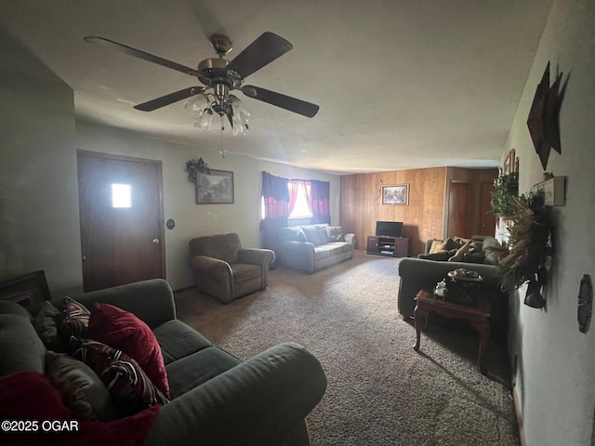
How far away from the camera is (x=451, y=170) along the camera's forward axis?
6.02 m

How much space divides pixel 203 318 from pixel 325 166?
168 inches

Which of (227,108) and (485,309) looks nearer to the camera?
(227,108)

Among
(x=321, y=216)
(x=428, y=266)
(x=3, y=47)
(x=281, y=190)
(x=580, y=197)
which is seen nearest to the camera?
(x=580, y=197)

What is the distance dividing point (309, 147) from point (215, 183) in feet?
5.60

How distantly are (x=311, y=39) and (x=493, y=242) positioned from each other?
342cm

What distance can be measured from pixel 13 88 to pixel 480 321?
3.84 m

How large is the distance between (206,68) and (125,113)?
183cm

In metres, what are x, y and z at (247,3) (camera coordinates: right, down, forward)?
(-0.22, -0.99, 1.14)

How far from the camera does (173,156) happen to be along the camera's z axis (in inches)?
148

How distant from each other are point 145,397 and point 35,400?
0.34 meters

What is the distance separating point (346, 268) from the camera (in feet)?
17.5

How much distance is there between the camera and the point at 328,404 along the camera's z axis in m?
1.72

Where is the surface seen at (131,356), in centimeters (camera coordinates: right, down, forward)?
(-74, 60, 113)

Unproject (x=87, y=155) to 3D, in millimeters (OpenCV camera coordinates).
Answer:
(-2414, -776, 2914)

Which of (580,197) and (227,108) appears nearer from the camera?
(580,197)

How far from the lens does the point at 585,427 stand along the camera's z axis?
679 mm

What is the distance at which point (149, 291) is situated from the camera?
6.49ft

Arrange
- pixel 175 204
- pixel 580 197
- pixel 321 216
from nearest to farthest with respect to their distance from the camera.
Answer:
pixel 580 197 < pixel 175 204 < pixel 321 216

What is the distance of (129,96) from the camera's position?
2.13m

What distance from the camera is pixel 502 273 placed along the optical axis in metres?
1.29

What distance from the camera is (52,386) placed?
2.43ft

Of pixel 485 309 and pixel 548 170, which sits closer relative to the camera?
pixel 548 170
